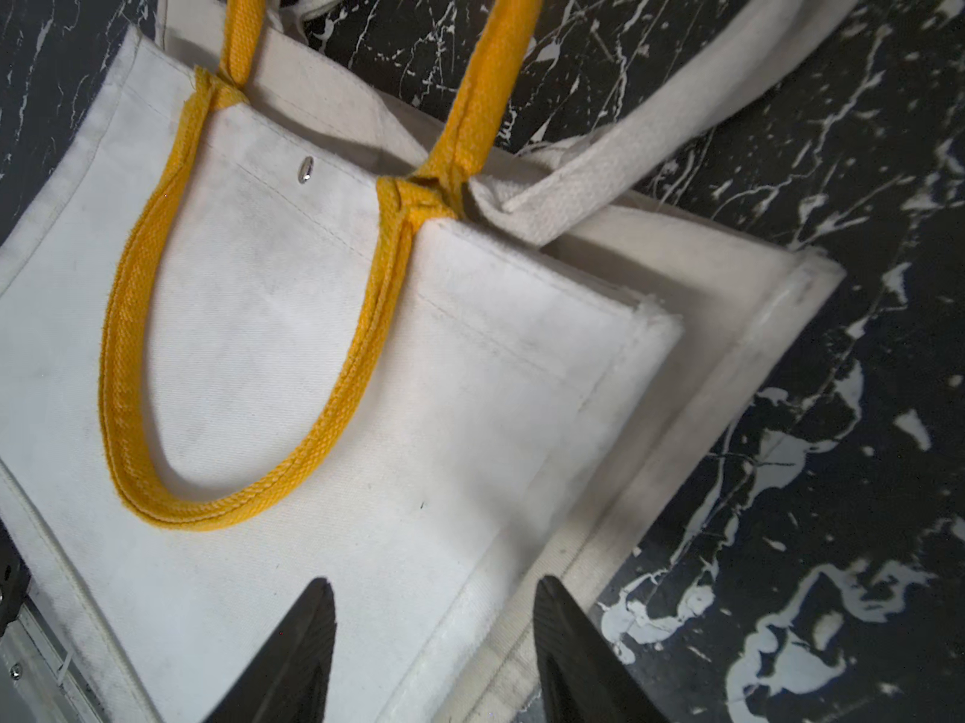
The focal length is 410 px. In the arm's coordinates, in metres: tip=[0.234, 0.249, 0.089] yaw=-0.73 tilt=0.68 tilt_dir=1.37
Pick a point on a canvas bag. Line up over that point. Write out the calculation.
Canvas bag: pixel (523, 357)
Where the gripper would land: (482, 550)
Offset right in the image ≈ 0.015 m
Offset up in the image ≈ 0.057 m
Image right, in the arm's axes = (cos(yaw), sin(yaw)) = (cos(-0.73), sin(-0.73)) = (0.745, -0.667)
Image up, in the arm's axes = (-sin(yaw), cos(yaw)) = (0.667, 0.745)
Move = offset right * image right + offset up * image up = 0.015 * (0.745, -0.667) + 0.057 * (0.667, 0.745) = (0.049, 0.032) m
Goal = tip + move = (0.234, 0.249) + (0.049, 0.032) = (0.283, 0.281) m
Distance to move = sqrt(0.049^2 + 0.032^2) = 0.059 m
Lined up to begin with (within 0.02 m)? 0.059 >= 0.02, so no
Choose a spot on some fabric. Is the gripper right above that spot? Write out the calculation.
Fabric: pixel (527, 214)
Where the gripper would land: (482, 550)
Offset right in the image ≈ 0.017 m
Offset up in the image ≈ 0.097 m
Image right, in the arm's axes = (cos(yaw), sin(yaw)) = (cos(-0.73), sin(-0.73)) = (0.745, -0.667)
Image up, in the arm's axes = (-sin(yaw), cos(yaw)) = (0.667, 0.745)
Move = offset right * image right + offset up * image up = 0.017 * (0.745, -0.667) + 0.097 * (0.667, 0.745) = (0.077, 0.061) m
Goal = tip + move = (0.234, 0.249) + (0.077, 0.061) = (0.311, 0.310) m
Distance to move = sqrt(0.077^2 + 0.061^2) = 0.098 m
Lined up (within 0.02 m)? 0.098 >= 0.02, so no
